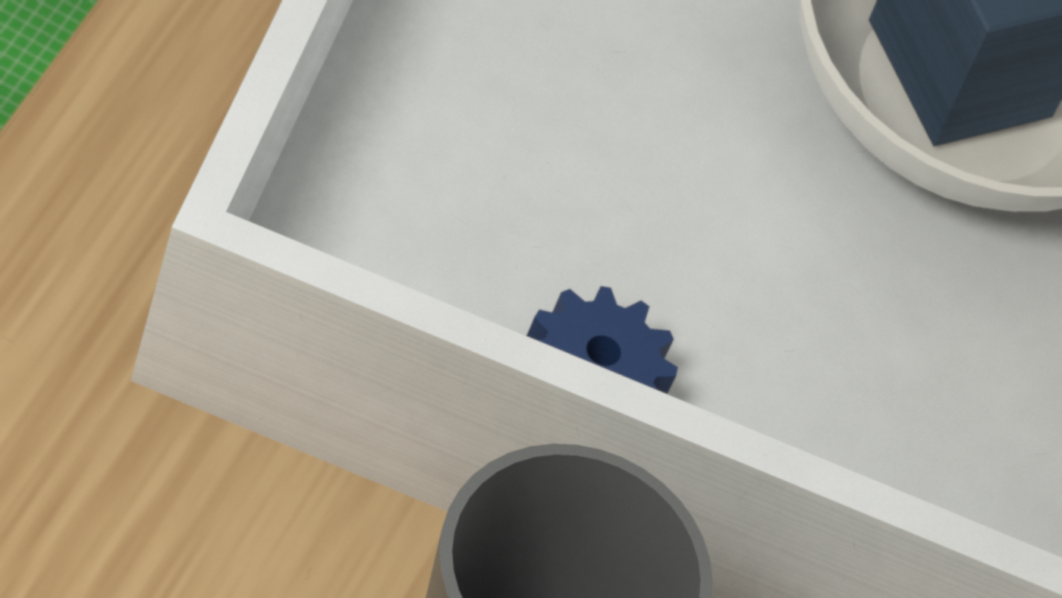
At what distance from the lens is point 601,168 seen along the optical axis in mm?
1077

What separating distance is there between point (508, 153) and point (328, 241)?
0.063m

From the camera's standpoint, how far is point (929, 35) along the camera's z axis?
3.564 ft

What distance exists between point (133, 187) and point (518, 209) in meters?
0.109

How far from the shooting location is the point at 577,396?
0.948 meters

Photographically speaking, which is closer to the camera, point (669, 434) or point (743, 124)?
point (669, 434)

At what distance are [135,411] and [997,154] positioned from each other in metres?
0.273

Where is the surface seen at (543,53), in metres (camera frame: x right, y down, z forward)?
(0.004, -0.071, 1.095)

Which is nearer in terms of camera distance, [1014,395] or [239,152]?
[239,152]

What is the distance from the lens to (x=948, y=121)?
3.579 ft

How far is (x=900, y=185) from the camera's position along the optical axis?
1.098 m

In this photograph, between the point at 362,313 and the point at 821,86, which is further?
the point at 821,86

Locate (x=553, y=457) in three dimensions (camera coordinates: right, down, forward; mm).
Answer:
(5, 38, 895)

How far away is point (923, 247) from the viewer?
3.571 feet

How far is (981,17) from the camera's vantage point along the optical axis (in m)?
1.055

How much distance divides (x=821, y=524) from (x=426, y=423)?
0.348 feet

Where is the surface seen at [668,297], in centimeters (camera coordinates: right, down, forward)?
(3.9, -0.1, 105.8)

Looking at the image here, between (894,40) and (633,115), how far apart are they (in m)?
0.083

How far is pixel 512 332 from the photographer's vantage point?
3.125 feet

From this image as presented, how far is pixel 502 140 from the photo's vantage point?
1.075 m

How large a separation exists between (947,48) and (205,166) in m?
0.237
